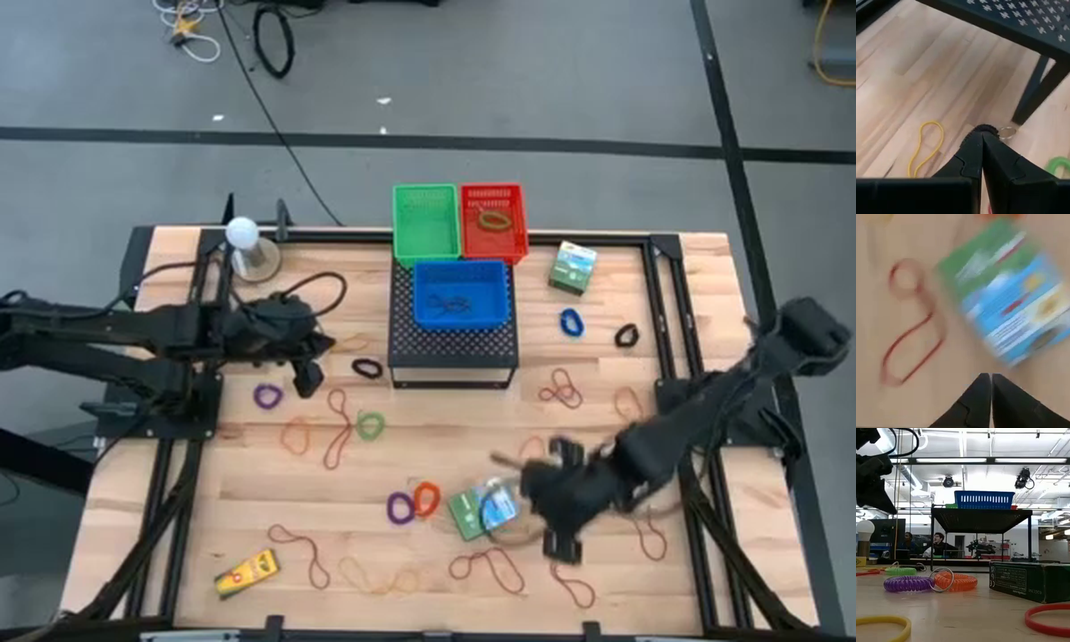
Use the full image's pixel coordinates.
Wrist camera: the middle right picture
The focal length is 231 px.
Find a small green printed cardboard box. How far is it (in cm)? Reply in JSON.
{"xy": [1010, 297], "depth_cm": 18.0}
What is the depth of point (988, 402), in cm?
7.5
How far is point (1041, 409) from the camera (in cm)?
7.0
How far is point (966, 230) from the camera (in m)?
0.219
